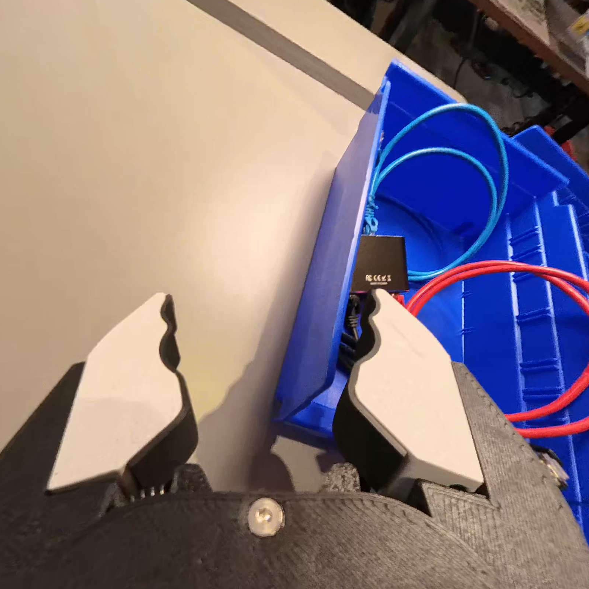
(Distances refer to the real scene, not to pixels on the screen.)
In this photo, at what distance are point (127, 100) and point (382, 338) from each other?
306 millimetres

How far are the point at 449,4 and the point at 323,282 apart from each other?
171.0cm

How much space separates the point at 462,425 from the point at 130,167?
27.8 centimetres

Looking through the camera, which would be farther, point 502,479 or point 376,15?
point 376,15

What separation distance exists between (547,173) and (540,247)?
0.244ft

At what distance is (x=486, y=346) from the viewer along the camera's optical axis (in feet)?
0.984

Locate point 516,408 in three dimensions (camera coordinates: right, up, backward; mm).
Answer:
(180, -94, -254)

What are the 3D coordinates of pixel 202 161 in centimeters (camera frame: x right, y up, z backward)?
(-8.5, 12.0, -27.4)

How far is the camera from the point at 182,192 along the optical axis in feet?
0.832

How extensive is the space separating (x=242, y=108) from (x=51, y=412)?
1.109 ft

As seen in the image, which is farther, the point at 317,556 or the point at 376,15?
the point at 376,15

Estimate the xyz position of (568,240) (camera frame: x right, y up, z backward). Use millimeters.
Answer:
(240, 46, -288)

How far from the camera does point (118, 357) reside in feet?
0.274

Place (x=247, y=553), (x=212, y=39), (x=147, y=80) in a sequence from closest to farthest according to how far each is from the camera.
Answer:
(x=247, y=553)
(x=147, y=80)
(x=212, y=39)

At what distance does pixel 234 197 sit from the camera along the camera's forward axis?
275mm

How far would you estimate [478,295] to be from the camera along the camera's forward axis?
336 mm

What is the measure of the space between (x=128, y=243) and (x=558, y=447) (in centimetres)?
34.4

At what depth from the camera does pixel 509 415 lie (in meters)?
0.237

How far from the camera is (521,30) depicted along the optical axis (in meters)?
1.305

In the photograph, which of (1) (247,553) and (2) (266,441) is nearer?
(1) (247,553)

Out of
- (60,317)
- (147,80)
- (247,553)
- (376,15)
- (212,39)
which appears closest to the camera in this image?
(247,553)

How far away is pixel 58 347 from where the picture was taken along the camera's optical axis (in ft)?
0.571

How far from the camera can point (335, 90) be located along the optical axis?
1.319 feet
